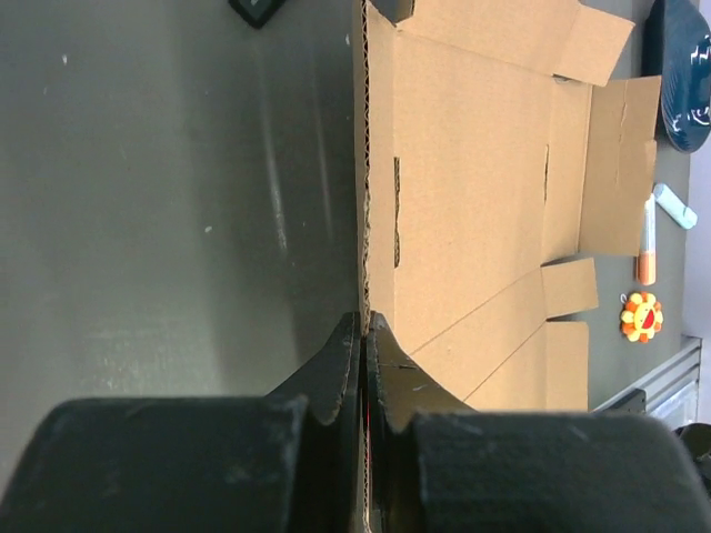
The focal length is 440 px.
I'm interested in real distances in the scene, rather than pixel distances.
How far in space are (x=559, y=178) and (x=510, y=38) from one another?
16.9 centimetres

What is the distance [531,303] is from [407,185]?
244 mm

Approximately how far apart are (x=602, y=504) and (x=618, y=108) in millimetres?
500

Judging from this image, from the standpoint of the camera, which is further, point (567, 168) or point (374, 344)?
point (567, 168)

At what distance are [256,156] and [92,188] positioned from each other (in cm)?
9.1

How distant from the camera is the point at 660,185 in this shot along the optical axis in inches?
22.30

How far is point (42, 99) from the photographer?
0.206 meters

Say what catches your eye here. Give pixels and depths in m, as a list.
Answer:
- paper box (467, 190): 0.299 m

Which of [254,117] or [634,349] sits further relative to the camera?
[634,349]

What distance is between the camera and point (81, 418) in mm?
33

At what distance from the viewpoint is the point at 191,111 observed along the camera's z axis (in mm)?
244

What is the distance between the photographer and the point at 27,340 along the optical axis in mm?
213

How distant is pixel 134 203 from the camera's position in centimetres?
23.3

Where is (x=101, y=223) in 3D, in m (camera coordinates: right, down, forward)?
(-0.136, -0.023, 0.225)

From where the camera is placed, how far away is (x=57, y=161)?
0.212 meters

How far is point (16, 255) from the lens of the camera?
0.207m

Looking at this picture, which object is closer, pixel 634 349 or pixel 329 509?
pixel 329 509

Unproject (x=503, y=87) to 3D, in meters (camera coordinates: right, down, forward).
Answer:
(0.105, -0.132, 0.316)
